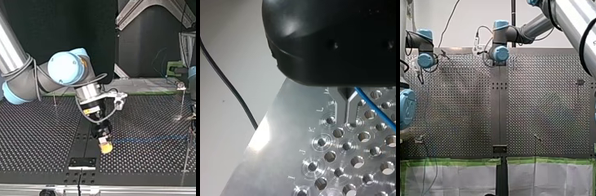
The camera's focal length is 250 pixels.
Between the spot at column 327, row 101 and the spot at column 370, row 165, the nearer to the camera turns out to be the spot at column 370, row 165.
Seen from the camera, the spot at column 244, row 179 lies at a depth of 19 centimetres.
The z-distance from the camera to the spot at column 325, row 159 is 17 centimetres.
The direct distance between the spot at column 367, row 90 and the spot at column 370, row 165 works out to 7 centimetres.
